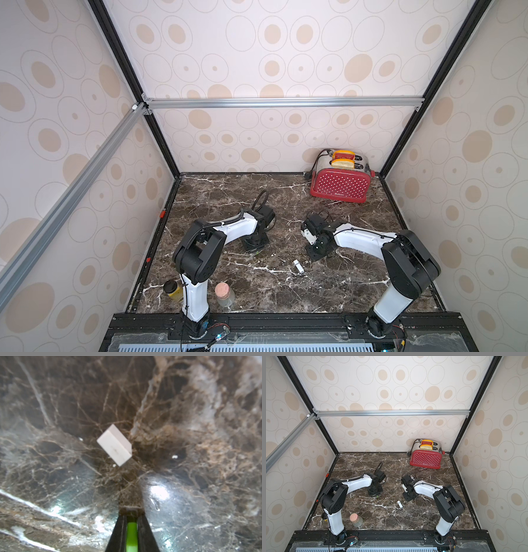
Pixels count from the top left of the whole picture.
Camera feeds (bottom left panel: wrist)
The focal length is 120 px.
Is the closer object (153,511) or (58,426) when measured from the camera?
(58,426)

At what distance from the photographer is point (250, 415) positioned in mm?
66

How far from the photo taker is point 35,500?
3.47 inches

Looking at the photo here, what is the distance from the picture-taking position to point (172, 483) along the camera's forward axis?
0.08m

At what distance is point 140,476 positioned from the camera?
3.16 inches

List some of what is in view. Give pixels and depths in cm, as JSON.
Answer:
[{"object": "green cover", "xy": [131, 530], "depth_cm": 8.9}]

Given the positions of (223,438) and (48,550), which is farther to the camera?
(48,550)

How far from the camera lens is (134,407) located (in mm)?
65

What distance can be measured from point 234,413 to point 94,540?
0.13 m

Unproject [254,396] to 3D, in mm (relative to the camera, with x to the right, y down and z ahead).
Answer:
(65, -28, 62)

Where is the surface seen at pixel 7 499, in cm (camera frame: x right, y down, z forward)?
(-9.2, 3.2, 8.8)

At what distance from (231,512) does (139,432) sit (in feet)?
0.31

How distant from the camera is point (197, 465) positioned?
77mm

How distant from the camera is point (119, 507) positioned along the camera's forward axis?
0.296ft

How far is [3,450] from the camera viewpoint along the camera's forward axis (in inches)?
2.92

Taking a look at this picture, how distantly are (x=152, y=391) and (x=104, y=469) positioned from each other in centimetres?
5.2

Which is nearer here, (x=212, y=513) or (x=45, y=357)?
(x=45, y=357)

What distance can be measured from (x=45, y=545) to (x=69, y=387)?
129 mm
